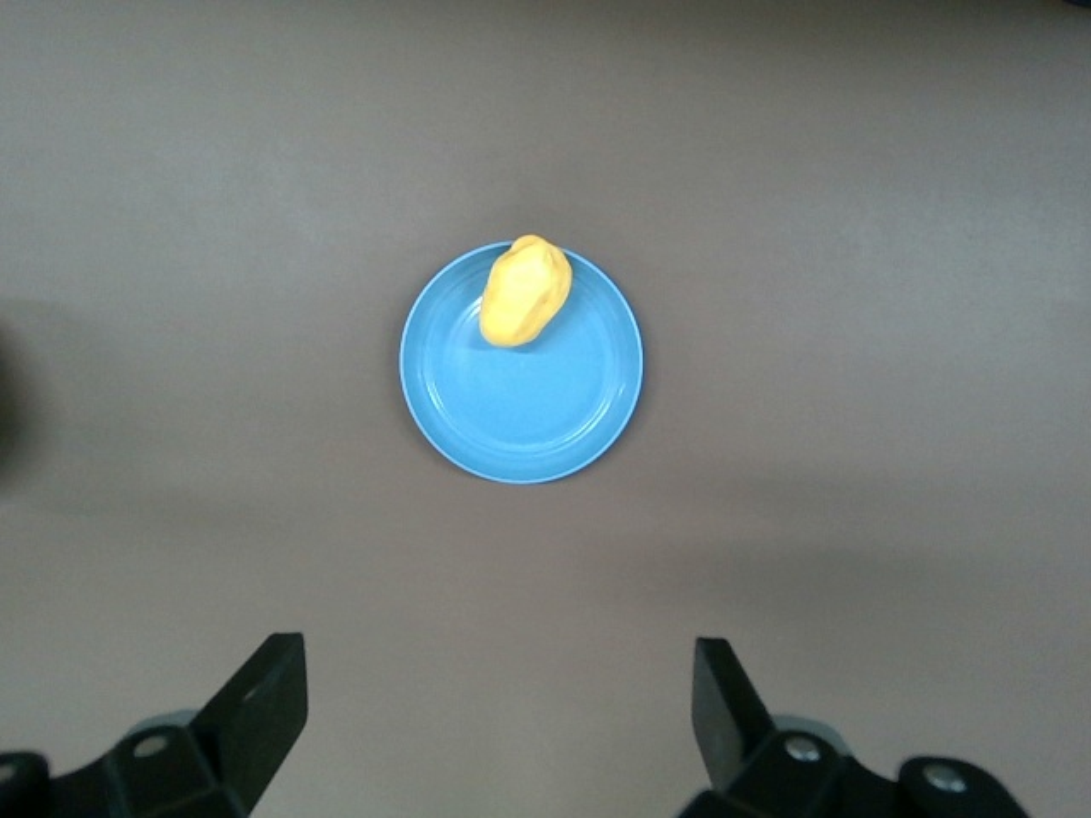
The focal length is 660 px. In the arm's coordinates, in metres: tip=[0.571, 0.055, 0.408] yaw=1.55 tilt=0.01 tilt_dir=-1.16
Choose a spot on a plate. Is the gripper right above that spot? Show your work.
Plate: at (522, 401)
Where the gripper would land: (536, 425)
Offset right in the image ~ -0.010 m
Offset up in the image ~ 0.022 m
Image right, in the arm's axes = (cos(yaw), sin(yaw)) = (cos(1.55), sin(1.55)) = (0.021, 1.000)
Image up, in the arm's axes = (-sin(yaw), cos(yaw)) = (-1.000, 0.021)
Move = offset right * image right + offset up * image up = -0.010 * (0.021, 1.000) + 0.022 * (-1.000, 0.021) = (-0.022, -0.010) m
Goal = tip + move = (0.571, 0.055) + (-0.022, -0.010) = (0.549, 0.045) m
Distance to move = sqrt((-0.022)**2 + (-0.010)**2) = 0.024 m
Lined up (within 0.02 m)? 0.024 >= 0.02, so no
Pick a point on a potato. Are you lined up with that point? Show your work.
Potato: at (522, 292)
Where the gripper would land: (536, 425)
Offset right in the image ~ -0.007 m
Offset up in the image ~ 0.109 m
Image right, in the arm's axes = (cos(yaw), sin(yaw)) = (cos(1.55), sin(1.55)) = (0.021, 1.000)
Image up, in the arm's axes = (-sin(yaw), cos(yaw)) = (-1.000, 0.021)
Move = offset right * image right + offset up * image up = -0.007 * (0.021, 1.000) + 0.109 * (-1.000, 0.021) = (-0.109, -0.005) m
Goal = tip + move = (0.571, 0.055) + (-0.109, -0.005) = (0.462, 0.050) m
Distance to move = sqrt((-0.109)**2 + (-0.005)**2) = 0.109 m
Lined up (within 0.02 m)? 0.109 >= 0.02, so no
